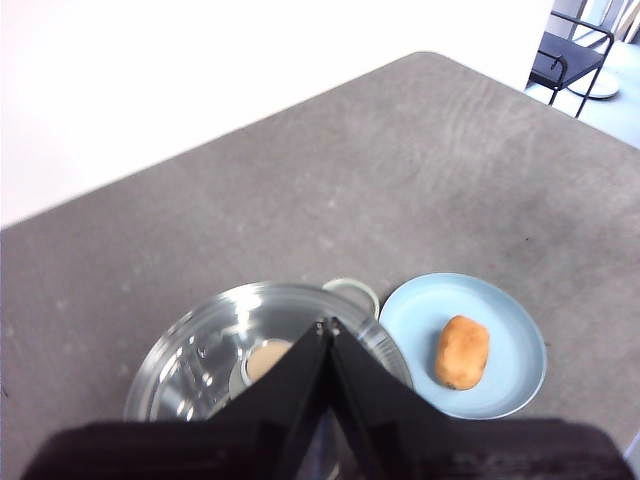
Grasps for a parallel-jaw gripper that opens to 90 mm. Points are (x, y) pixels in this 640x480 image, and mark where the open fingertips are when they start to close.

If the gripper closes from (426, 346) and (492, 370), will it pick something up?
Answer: Yes

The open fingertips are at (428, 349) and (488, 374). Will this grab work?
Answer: Yes

